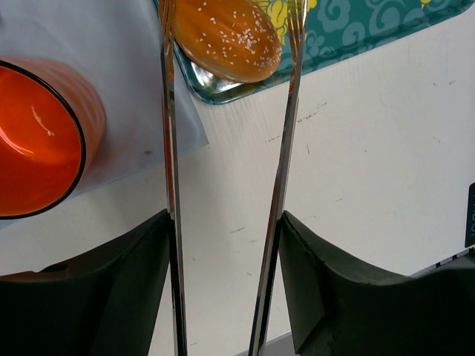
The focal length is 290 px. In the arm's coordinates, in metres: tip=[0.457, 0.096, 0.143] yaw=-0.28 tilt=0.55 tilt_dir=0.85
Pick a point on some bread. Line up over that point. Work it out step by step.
Bread: pixel (228, 36)
Spot straight below the gripper: (197, 153)
Offset right in the picture ≈ 0.019 m
Offset up in the picture ≈ 0.088 m
Picture right, in the arm's axes = (cos(yaw), sin(yaw)) = (cos(-0.28), sin(-0.28)) = (0.961, -0.276)
Picture up, in the arm's axes = (-sin(yaw), cos(yaw)) = (0.276, 0.961)
Move = offset right × picture right + offset up × picture up = 0.019 × (0.961, -0.276) + 0.088 × (0.276, 0.961) = (0.043, 0.079) m
Target = tip + move = (0.457, 0.096) + (0.043, 0.079) = (0.500, 0.175) m
Length of the move = √(0.043² + 0.079²) = 0.090 m
Lined up to begin with (within 0.02 m)? 0.090 ≥ 0.02, so no
